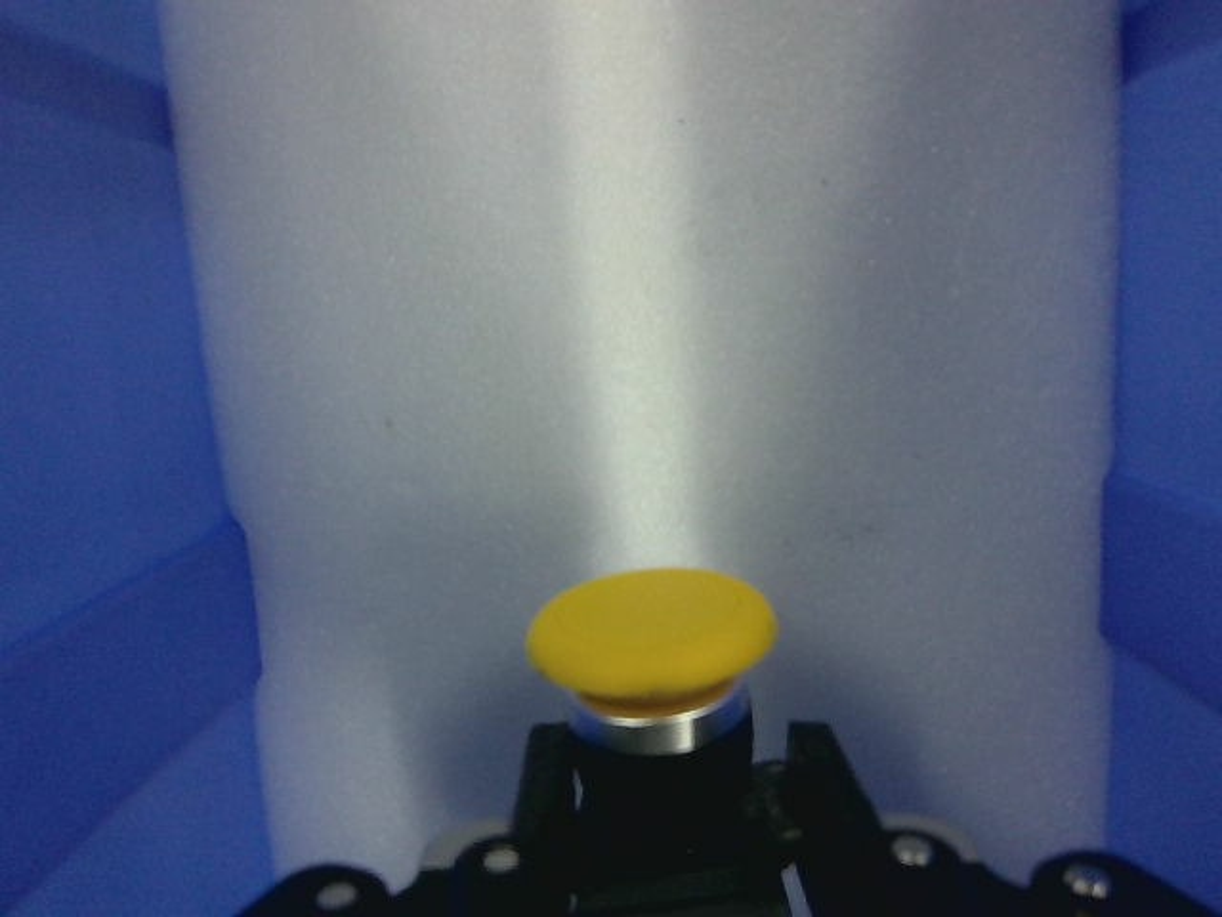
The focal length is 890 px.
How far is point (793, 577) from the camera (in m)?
0.18
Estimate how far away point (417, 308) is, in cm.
17.0
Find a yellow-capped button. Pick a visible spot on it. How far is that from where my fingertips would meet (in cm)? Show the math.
Where the fingertips would meet: at (680, 778), depth ≈ 16.0 cm
Yellow-capped button: at (652, 640), depth ≈ 14.4 cm
Forward = object depth - fingertip depth = 14.4 - 16.0 = -1.6 cm
Right of the fingertips ≈ -0.6 cm
Down from the fingertips ≈ -2.8 cm
Distance = √(forward² + right² + down²) = √((-1.6)² + (-0.6)² + (-2.8)²) = 3.3 cm
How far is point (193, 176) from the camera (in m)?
0.17
